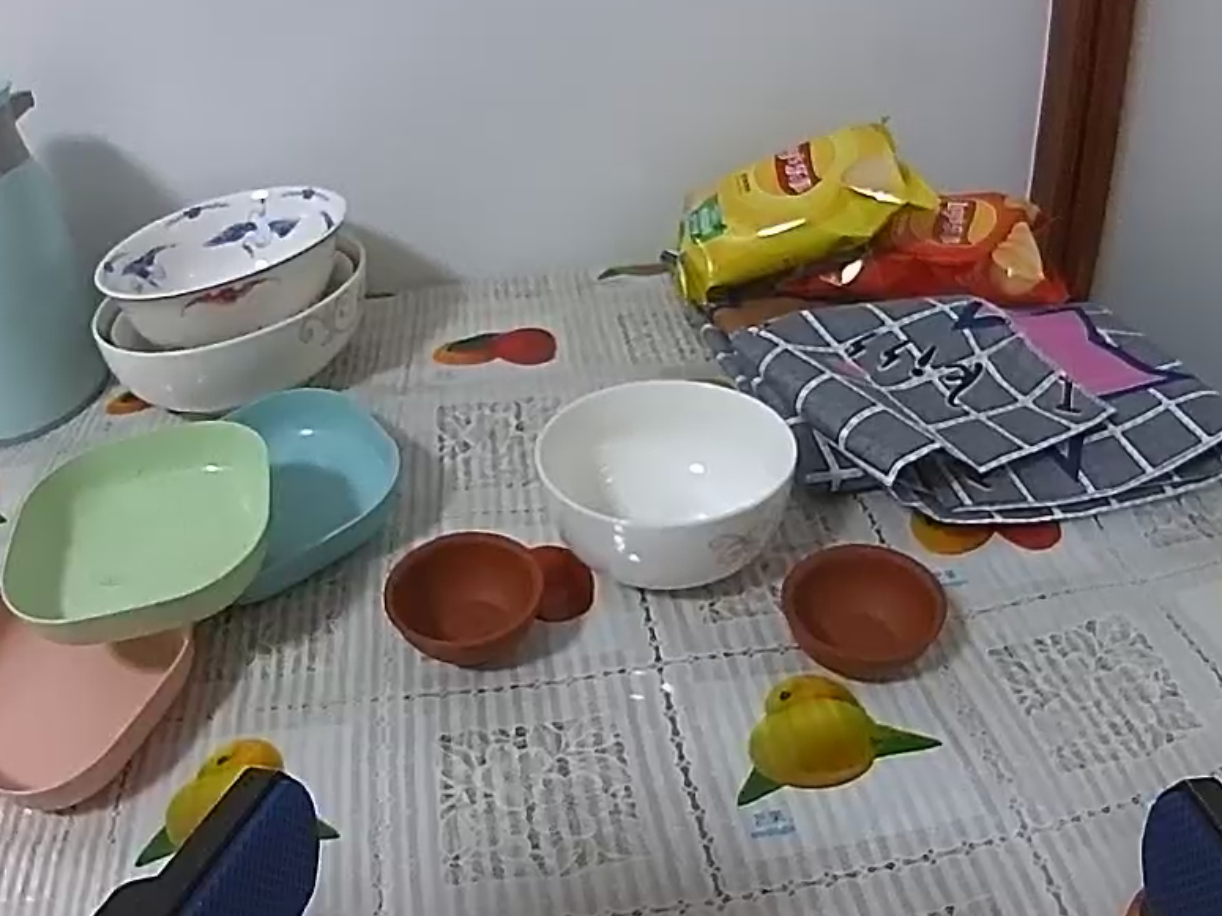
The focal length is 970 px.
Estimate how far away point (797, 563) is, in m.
0.43
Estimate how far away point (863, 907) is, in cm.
32.5
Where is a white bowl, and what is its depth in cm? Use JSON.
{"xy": [664, 478], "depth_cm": 49.4}
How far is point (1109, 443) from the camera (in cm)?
51.8
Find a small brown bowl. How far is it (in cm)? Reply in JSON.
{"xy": [462, 593], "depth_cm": 43.5}
